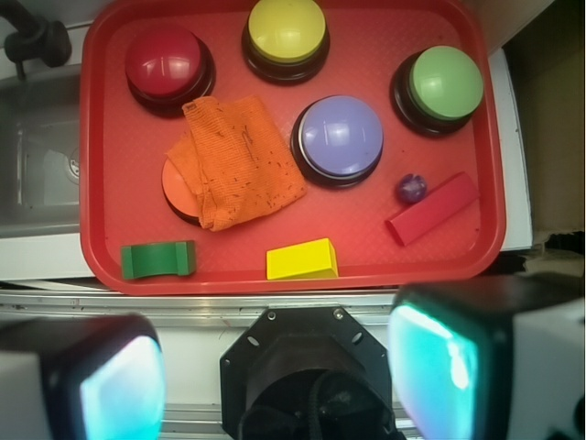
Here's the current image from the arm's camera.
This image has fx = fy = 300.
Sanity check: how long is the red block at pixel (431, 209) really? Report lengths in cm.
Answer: 9.3 centimeters.
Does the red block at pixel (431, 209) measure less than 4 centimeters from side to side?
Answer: Yes.
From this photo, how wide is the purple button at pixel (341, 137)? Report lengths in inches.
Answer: 2.9 inches.
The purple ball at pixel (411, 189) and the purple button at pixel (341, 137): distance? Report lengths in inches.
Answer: 3.1 inches.
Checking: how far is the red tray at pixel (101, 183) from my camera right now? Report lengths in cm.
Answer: 29.3 centimeters.
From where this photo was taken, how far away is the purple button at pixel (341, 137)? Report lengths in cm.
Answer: 25.5 centimeters.
